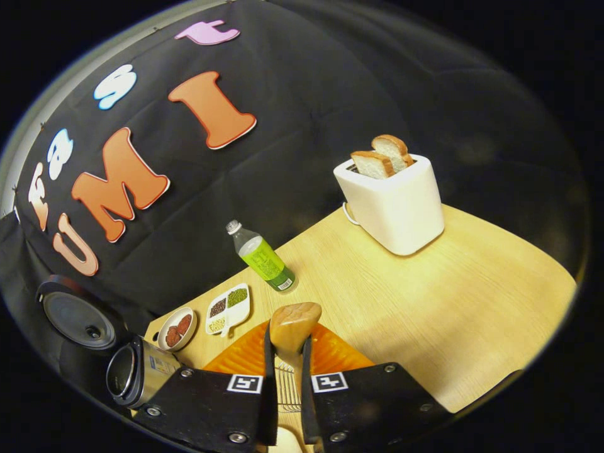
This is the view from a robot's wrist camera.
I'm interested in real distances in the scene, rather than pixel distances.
- I want to know how far point (224, 161) is from point (415, 247). A rough figure will do.
- about 55cm
- How far back from the lens is point (264, 316)? A rough figure will do.
- about 41cm
- When you look at this photo, can you tell me which of the two, point (221, 160) or point (415, 247), is positioned farther away from the camera that took it?
- point (221, 160)
- How far away does point (302, 313) sit from the point where this was shot? A rough figure will do.
- about 11cm
